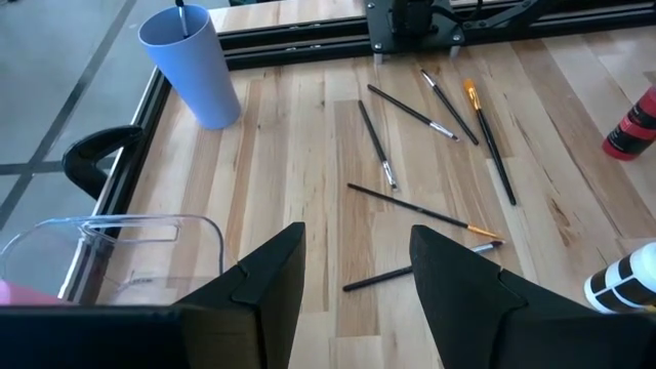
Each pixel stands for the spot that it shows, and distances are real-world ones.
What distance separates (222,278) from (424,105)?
15.61 inches

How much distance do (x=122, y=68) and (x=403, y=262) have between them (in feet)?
7.889

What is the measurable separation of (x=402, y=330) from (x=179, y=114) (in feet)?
1.290

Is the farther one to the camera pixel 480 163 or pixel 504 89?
pixel 504 89

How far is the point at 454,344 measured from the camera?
7.6 cm

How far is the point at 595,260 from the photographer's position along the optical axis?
292 mm

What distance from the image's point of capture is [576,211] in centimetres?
32.0

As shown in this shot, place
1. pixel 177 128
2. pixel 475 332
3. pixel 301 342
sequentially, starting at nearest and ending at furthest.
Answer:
pixel 475 332 < pixel 301 342 < pixel 177 128

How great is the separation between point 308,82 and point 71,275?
353mm

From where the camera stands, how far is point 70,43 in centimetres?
232.8

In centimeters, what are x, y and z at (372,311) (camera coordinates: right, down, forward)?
(3.7, 10.8, 29.0)

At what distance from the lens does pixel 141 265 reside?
33.8 centimetres

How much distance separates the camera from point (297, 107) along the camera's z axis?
17.39 inches

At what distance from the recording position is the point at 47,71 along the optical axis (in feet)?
7.079

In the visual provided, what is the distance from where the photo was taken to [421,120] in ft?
1.321

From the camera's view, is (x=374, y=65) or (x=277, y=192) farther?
(x=374, y=65)

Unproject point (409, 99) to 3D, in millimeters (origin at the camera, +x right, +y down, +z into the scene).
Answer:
(102, -112, 426)

